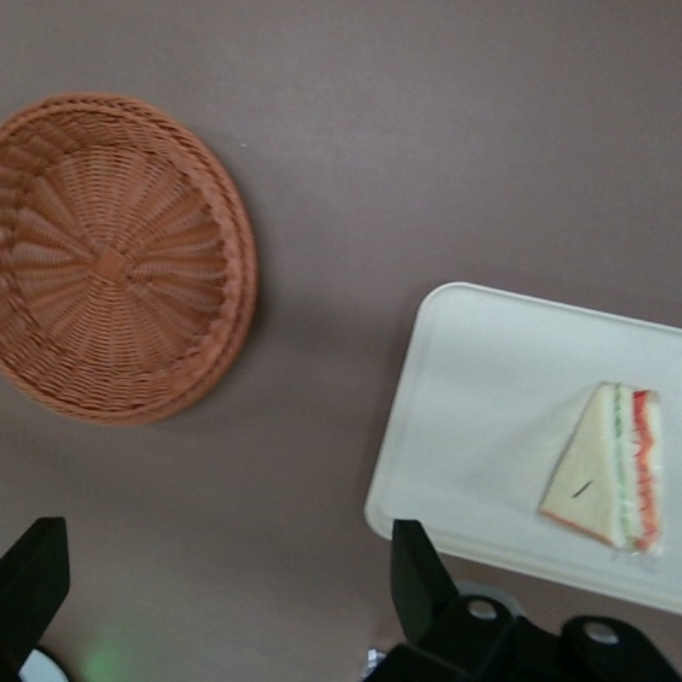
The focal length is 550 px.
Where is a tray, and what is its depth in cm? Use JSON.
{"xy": [485, 412], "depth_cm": 51.5}
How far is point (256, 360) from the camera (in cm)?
54.1
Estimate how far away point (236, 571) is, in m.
0.605
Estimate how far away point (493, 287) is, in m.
0.489
